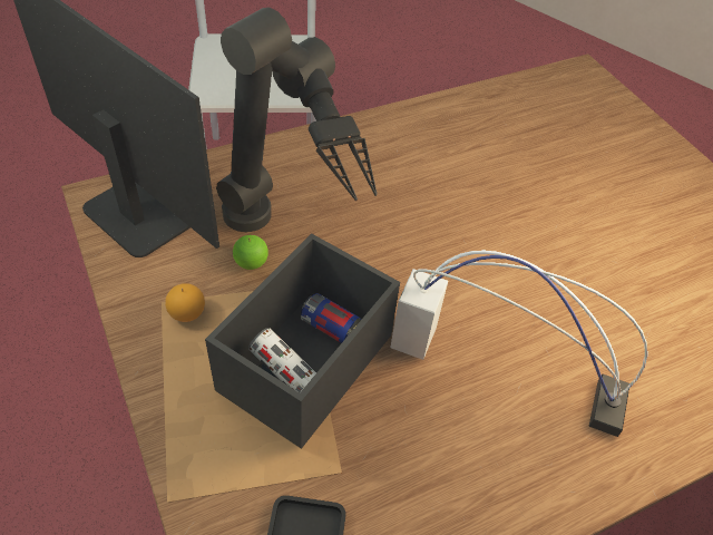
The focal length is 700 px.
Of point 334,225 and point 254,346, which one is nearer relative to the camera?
point 254,346

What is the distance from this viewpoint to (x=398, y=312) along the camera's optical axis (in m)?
1.287

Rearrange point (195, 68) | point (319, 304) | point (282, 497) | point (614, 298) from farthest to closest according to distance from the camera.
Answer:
point (195, 68) → point (614, 298) → point (319, 304) → point (282, 497)

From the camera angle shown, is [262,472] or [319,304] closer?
[262,472]

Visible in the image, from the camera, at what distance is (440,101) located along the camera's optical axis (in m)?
1.904

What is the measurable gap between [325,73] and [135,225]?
55.2 centimetres

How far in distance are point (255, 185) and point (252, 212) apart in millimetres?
79

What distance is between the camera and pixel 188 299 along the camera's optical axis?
1344 mm

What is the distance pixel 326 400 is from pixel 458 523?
0.985ft

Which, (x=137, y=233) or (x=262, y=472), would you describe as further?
(x=137, y=233)

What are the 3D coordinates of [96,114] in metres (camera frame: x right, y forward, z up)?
(-0.505, 1.354, 0.297)

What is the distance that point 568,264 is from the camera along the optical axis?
1.550m

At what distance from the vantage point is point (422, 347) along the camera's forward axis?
4.382 feet

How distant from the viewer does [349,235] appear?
1.568 metres

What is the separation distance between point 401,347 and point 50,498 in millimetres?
1124

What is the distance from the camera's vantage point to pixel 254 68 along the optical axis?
1178 mm

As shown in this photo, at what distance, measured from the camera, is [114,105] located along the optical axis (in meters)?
1.321

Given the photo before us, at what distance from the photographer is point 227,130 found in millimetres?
2857

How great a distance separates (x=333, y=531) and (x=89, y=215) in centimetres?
87.8

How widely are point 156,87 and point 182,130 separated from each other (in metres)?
0.080

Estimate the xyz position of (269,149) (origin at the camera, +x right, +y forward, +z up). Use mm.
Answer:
(-218, 1738, 293)

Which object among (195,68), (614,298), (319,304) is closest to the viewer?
(319,304)

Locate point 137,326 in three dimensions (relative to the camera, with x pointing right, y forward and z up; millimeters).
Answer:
(-433, 1380, -116)
